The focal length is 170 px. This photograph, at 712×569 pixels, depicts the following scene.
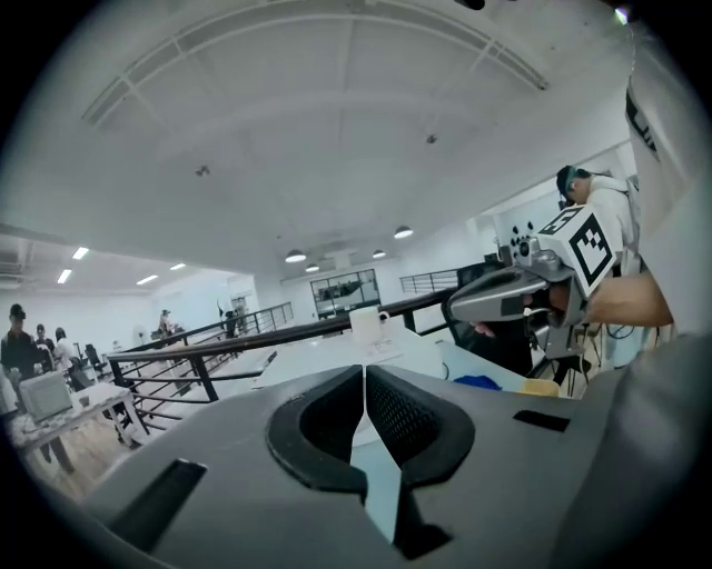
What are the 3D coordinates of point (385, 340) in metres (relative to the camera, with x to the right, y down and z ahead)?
(0.073, 0.162, 0.456)

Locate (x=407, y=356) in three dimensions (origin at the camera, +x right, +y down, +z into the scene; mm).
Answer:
(109, 167, 357)

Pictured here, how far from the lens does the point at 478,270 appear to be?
809 mm

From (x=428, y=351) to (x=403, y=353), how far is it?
60 mm

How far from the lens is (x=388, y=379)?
0.085 meters

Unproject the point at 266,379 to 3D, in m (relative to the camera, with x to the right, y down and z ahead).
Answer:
(-0.223, 0.231, 0.340)

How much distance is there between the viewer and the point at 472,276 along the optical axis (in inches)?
32.06

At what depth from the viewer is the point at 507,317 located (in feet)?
0.419

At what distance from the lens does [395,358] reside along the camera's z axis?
0.357m

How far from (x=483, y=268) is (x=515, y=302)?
875 millimetres

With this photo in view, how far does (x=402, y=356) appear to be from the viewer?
0.358 m

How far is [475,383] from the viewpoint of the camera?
47.1cm

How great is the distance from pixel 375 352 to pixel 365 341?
5.8 cm

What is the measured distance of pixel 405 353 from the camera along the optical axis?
0.362m

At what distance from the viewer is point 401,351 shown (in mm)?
375

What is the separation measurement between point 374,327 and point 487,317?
1.075 ft
